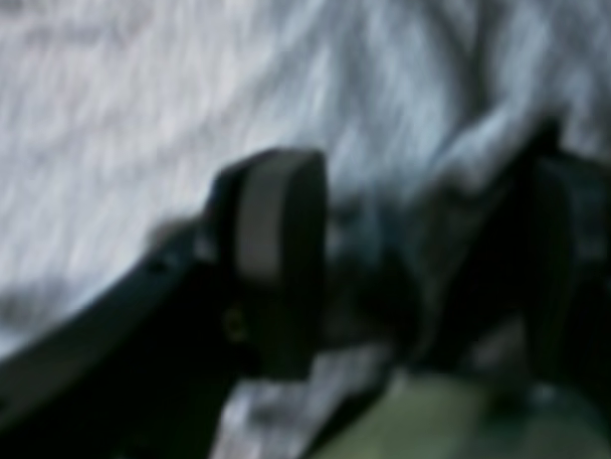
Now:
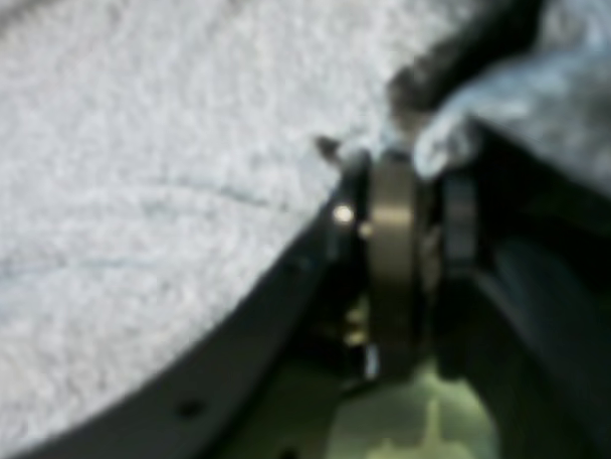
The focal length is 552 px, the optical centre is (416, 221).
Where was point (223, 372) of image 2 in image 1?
on the gripper
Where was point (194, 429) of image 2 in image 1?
on the gripper
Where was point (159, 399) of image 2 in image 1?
on the gripper
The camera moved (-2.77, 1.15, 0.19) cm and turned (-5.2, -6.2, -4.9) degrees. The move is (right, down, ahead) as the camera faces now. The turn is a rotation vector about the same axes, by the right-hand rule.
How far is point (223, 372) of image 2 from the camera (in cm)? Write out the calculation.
In image 1: it moves with the camera, so can't triangulate
Depth by eye: about 6.3 cm
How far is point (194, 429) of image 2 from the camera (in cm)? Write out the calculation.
In image 1: it moves with the camera, so can't triangulate
Depth by eye: about 5.5 cm
